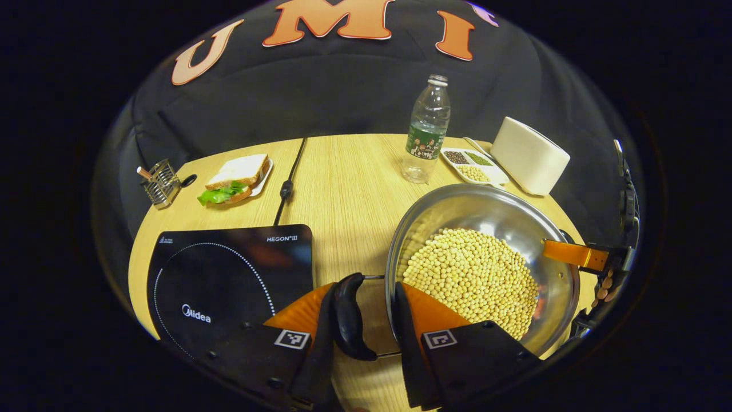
Input: What's the distance to the pot seen at (503,228) from the camera position, in cm? A rough figure will do. Spell it out.
Output: twenty-one centimetres
Input: Looking at this photo, what's the depth of the induction cooktop seen at (223,274), in cm? A rough figure will do. Spell it out.
Output: thirteen centimetres
Input: Determine whether the spot at pixel (231,145) or the spot at pixel (380,319) is closer to the camera.
Output: the spot at pixel (380,319)
Input: When you look at this picture and think about how far things are from the camera, which would you say is nearer, the spot at pixel (380,90) or the spot at pixel (471,179)?
Output: the spot at pixel (471,179)
Input: Estimate depth: the spot at pixel (390,307). Use cm. A rough figure will do. Spell it out.
Output: ten centimetres
Input: Would you say the spot at pixel (432,238) lies more than 32 centimetres from where the camera is? (yes/no)
Output: no
Input: Estimate how far from the lens the spot at pixel (447,219) is. Use cm. A rough figure will do. Spell it out.
Output: twenty-one centimetres
